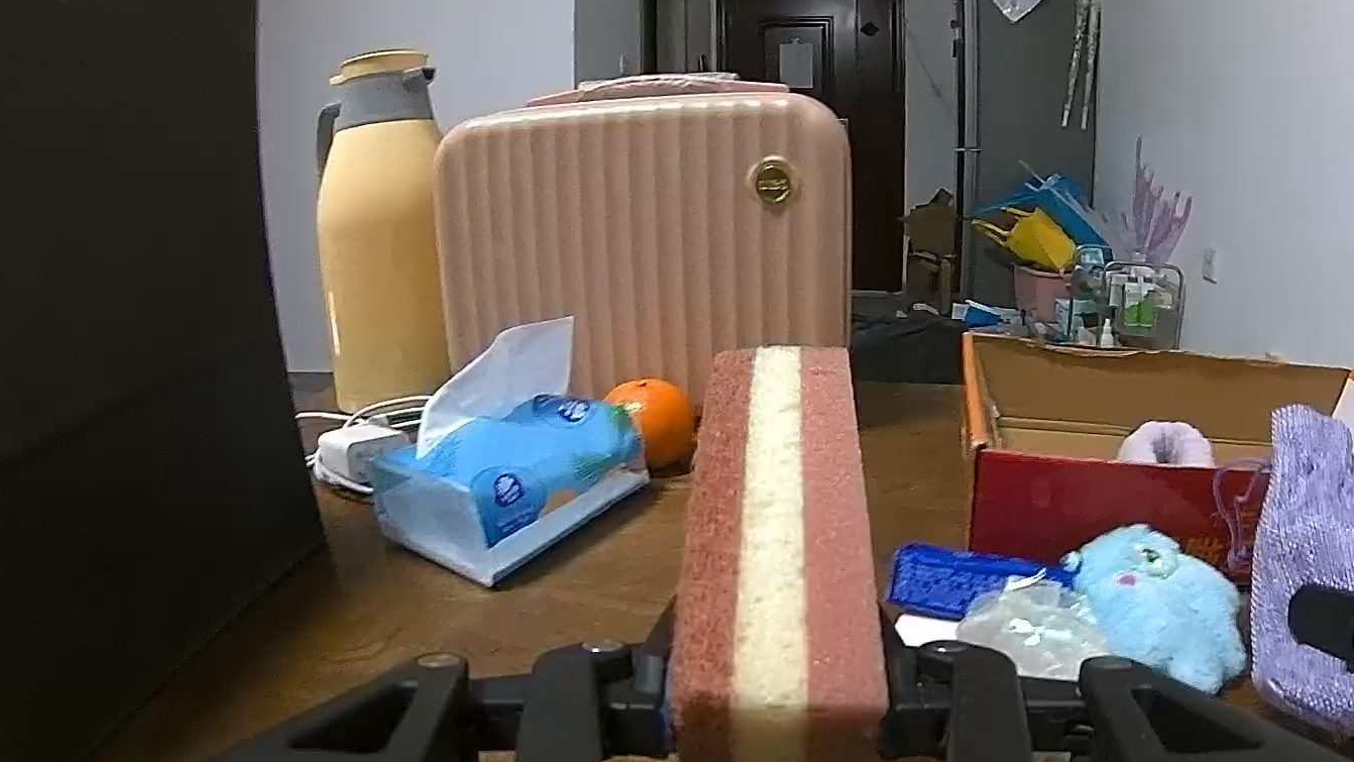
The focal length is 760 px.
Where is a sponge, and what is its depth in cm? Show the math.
Pixel: (777, 551)
Edge pixels: (675, 584), (874, 581)
Size in pixels = √((874 − 675)² + (584 − 581)²) = 199 px
True size ≈ 3.1 cm
Distance from the camera = focal length × true size / size in pixels = 760 × 3.1 / 199 = 11.8 cm
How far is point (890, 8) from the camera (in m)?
4.208
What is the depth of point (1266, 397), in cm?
49.8
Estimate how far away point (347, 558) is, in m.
0.374
